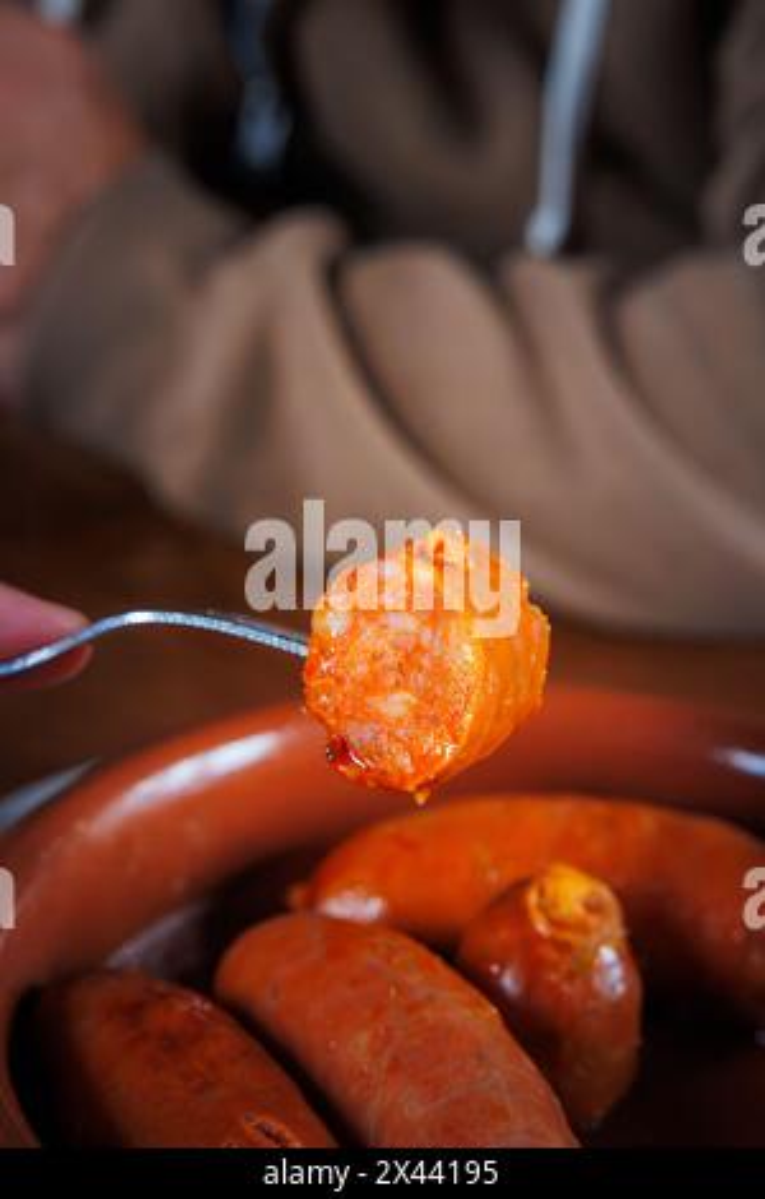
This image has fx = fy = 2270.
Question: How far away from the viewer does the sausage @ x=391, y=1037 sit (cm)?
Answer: 37.7 centimeters

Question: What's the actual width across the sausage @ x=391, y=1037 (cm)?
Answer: 3.1 centimeters

